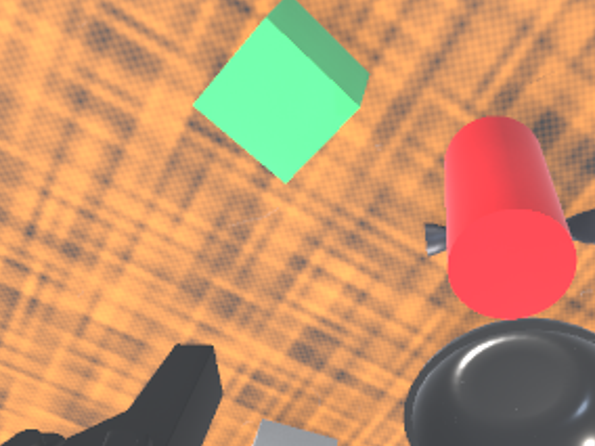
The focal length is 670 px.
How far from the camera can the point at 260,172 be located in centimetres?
21.1

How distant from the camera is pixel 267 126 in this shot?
0.568ft

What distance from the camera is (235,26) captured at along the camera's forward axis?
192 millimetres

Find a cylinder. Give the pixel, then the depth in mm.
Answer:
[503, 223], 140 mm

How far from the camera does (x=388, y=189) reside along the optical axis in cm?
20.6

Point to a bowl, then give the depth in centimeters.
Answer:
(524,409), 23.3 centimeters

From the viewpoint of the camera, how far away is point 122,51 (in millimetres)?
202

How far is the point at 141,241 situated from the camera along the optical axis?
23.1 centimetres

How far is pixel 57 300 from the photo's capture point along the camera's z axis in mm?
249

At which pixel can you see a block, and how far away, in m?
[285,91], 0.168 m
